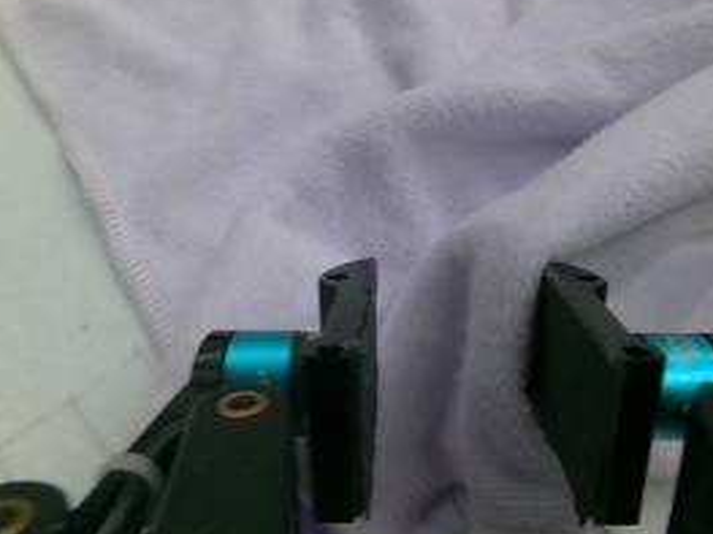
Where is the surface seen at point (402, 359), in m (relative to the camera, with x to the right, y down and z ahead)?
(0.010, 0.021, 0.130)

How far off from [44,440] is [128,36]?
0.511ft

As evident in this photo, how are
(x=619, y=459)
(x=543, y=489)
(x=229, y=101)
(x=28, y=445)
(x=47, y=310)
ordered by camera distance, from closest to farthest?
(x=619, y=459) < (x=543, y=489) < (x=28, y=445) < (x=47, y=310) < (x=229, y=101)

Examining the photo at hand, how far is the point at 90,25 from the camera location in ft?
0.768

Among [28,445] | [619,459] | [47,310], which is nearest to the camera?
[619,459]

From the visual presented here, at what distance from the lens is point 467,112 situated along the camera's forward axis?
7.09 inches

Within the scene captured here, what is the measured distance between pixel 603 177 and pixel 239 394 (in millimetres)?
88

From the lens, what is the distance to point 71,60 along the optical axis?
223 mm

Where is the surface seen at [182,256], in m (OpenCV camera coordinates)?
(-0.051, -0.003, 0.179)

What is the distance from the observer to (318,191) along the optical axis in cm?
18.4

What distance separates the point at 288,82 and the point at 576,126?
4.18 inches

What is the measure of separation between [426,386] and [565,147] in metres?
0.094

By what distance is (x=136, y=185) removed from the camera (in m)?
0.193

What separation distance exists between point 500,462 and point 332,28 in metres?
0.189

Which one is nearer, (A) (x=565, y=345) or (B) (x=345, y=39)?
(A) (x=565, y=345)

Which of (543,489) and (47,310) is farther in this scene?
(47,310)

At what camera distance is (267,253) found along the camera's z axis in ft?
0.557

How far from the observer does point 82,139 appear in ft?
0.664

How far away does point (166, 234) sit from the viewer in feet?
0.602

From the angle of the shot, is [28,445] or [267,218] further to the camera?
[267,218]

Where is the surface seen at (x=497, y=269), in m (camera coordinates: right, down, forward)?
(0.026, 0.001, 0.107)

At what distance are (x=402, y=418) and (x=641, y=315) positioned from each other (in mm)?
80

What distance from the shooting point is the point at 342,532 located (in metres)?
0.124
